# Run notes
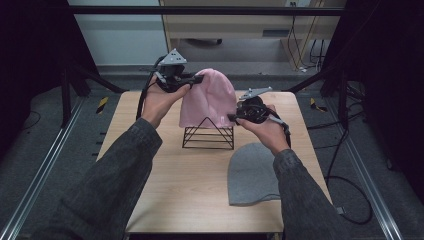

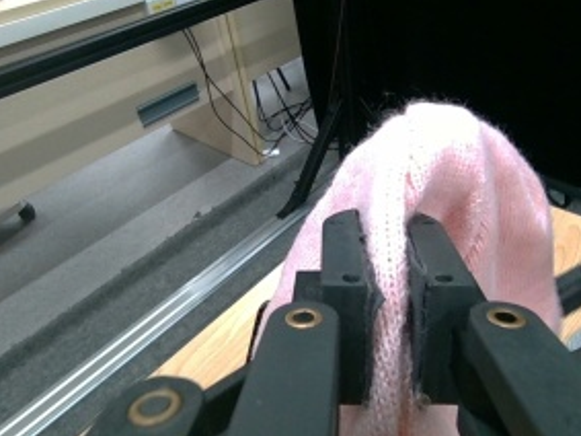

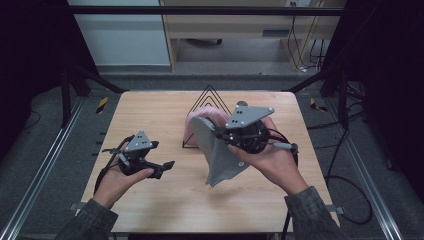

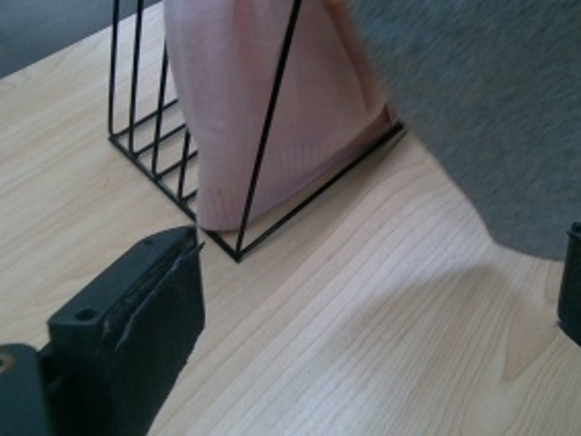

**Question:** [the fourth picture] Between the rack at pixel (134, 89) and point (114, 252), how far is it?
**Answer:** 0.11 m.

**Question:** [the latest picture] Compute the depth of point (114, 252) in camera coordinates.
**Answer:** 0.30 m.

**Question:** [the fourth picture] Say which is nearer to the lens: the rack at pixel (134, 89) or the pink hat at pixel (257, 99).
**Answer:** The pink hat.

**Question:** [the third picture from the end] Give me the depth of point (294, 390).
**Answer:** 0.06 m.

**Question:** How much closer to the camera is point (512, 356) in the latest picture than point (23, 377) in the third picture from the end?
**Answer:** 0.93 m.

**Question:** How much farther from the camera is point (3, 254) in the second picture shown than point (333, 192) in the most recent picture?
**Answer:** 1.23 m.

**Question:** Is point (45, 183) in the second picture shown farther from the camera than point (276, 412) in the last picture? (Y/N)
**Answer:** Y.

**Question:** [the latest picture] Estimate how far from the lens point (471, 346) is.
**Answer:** 0.24 m.

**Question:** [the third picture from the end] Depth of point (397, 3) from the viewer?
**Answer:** 1.30 m.

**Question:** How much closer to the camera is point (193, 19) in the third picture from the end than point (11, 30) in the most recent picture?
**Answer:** 0.62 m.

